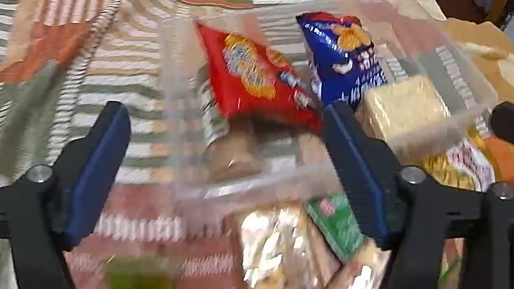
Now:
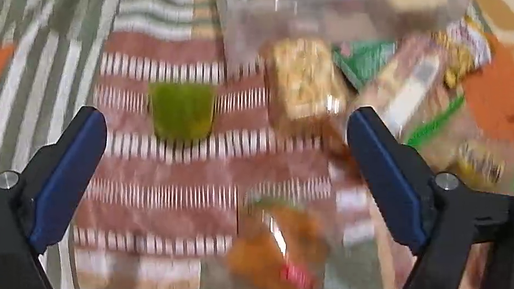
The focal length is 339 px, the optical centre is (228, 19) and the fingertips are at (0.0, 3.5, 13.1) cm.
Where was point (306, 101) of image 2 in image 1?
out of view
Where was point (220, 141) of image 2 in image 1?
out of view
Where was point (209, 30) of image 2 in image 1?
[169, 174]
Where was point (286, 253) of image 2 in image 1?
out of view
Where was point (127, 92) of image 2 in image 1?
[81, 254]
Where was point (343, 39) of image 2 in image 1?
[324, 191]
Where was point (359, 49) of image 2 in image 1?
[342, 206]
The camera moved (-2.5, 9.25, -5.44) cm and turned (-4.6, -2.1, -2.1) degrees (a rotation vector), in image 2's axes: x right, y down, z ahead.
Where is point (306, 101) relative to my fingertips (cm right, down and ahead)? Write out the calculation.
In image 1: out of view, so can't triangulate
Depth: about 21.8 cm
Right of the camera: about 5.2 cm
Down from the camera: about 5.5 cm
From the fingertips = (right, down, depth) - fingertips = (5.2, 5.5, 21.8) - (0.0, 3.5, 13.1) = (5.2, 2.0, 8.7) cm
Between the fingers? no
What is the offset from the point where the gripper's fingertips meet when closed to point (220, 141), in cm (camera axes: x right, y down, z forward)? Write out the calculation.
In image 1: out of view, so can't triangulate
Depth: about 23.7 cm
Right of the camera: about -0.6 cm
Down from the camera: about 8.9 cm
From the fingertips = (right, down, depth) - fingertips = (-0.6, 8.9, 23.7) - (0.0, 3.5, 13.1) = (-0.6, 5.4, 10.6) cm
Between the fingers? no
